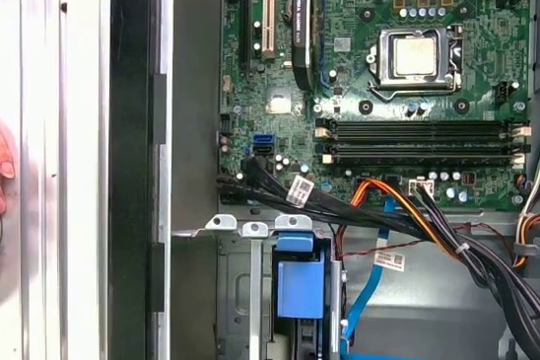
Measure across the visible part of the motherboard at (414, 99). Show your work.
Physical span ≈ 24.6 cm
Opposite edges: (221, 99), (528, 99)
Apparent span = 528 − 221 = 307 px
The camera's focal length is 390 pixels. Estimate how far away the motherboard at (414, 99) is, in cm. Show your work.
Distance = focal length × physical span ÷ apparent span = 390 × 24.6 ÷ 307 = 31.3 cm
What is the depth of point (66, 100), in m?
0.366
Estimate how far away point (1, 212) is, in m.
0.365
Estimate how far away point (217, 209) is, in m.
0.327
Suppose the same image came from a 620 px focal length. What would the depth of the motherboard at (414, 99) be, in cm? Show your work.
Distance = focal length × physical span ÷ apparent span = 620 × 24.6 ÷ 307 = 49.7 cm
